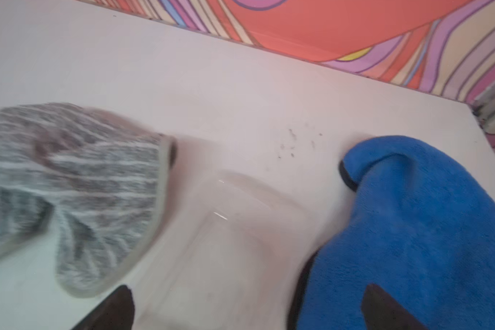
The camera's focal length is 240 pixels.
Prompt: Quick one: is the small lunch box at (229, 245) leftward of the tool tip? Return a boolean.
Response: true

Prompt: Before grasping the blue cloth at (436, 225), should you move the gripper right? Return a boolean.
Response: true

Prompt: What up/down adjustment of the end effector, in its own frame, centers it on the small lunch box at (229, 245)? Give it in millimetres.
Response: You'd move 71 mm down.

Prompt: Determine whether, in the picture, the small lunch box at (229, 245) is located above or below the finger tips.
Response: The small lunch box at (229, 245) appears above the finger tips in the picture.

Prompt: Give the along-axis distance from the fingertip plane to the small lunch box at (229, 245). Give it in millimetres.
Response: Roughly 99 mm ahead of the tips.

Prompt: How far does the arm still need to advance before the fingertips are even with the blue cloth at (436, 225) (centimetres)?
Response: About 10.6 cm, forward only.

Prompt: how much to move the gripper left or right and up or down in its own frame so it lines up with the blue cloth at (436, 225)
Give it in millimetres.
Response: Move 166 mm right and 54 mm down.

